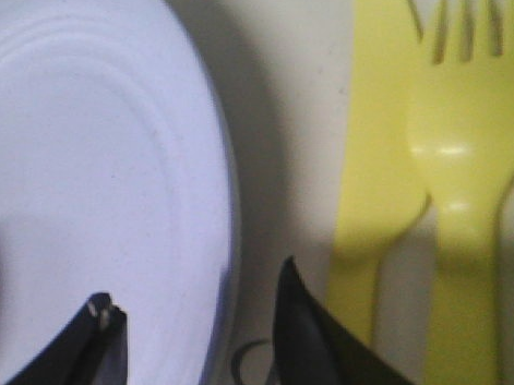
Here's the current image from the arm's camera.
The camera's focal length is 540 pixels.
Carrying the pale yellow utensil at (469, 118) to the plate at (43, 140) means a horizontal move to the left in the frame.
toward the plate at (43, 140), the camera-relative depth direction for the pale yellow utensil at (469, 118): farther
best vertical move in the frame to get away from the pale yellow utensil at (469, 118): down
